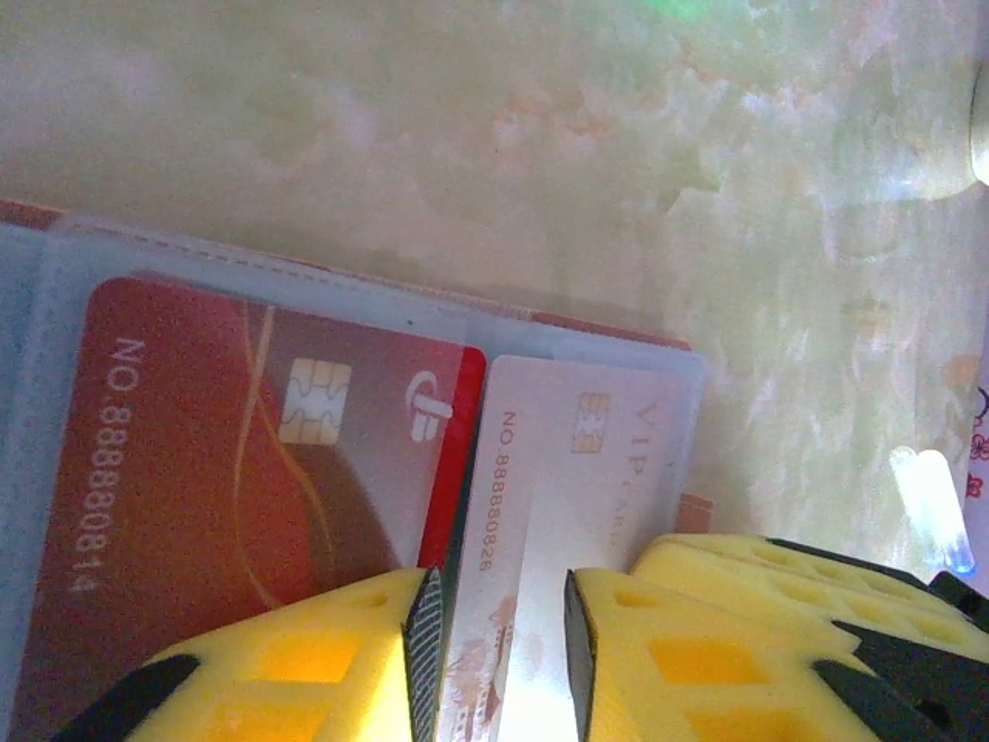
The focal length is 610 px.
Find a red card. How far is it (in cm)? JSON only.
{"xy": [263, 455], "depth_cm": 7.4}
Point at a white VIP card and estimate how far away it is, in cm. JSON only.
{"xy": [575, 487], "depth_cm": 11.2}
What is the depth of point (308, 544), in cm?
7.9
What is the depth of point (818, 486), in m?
0.237
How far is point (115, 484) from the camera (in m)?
0.064
